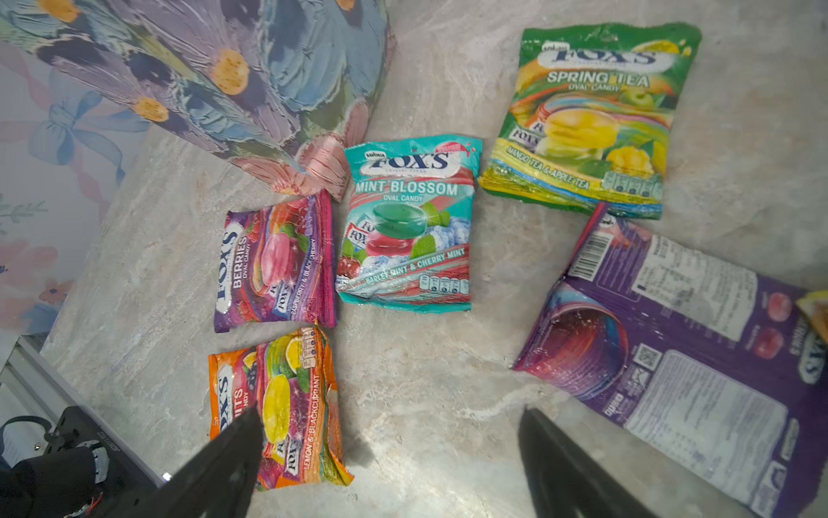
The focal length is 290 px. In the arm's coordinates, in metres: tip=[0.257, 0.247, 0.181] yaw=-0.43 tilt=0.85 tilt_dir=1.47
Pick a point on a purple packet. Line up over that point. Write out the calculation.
Purple packet: at (277, 243)
Where the gripper would land: (457, 386)
Error right in the image ≈ -0.167 m
Error up in the image ≈ 0.128 m
Image right, in the arm's axes = (cos(yaw), sin(yaw)) = (cos(-0.43), sin(-0.43)) = (0.909, -0.417)
Image up, in the arm's axes = (-sin(yaw), cos(yaw)) = (0.417, 0.909)
Move = error right × image right + error up × image up = -0.167 × (0.909, -0.417) + 0.128 × (0.417, 0.909) = (-0.098, 0.186) m
New position = tip + move = (0.257, 0.247) + (-0.098, 0.186) = (0.159, 0.433) m
Distance to move = √((-0.098)² + 0.186²) = 0.210 m
Lined up before the move (within 0.02 m)? 0.210 ≥ 0.02, so no
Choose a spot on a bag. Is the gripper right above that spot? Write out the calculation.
Bag: at (582, 144)
Where the gripper would land: (457, 386)
Error right in the image ≈ 0.114 m
Error up in the image ≈ 0.167 m
Image right, in the arm's axes = (cos(yaw), sin(yaw)) = (cos(-0.43), sin(-0.43)) = (0.909, -0.417)
Image up, in the arm's axes = (-sin(yaw), cos(yaw)) = (0.417, 0.909)
Move = error right × image right + error up × image up = 0.114 × (0.909, -0.417) + 0.167 × (0.417, 0.909) = (0.173, 0.104) m
New position = tip + move = (0.257, 0.247) + (0.173, 0.104) = (0.430, 0.351) m
Distance to move = √(0.173² + 0.104²) = 0.202 m
Lined up (within 0.02 m)? 0.202 ≥ 0.02, so no
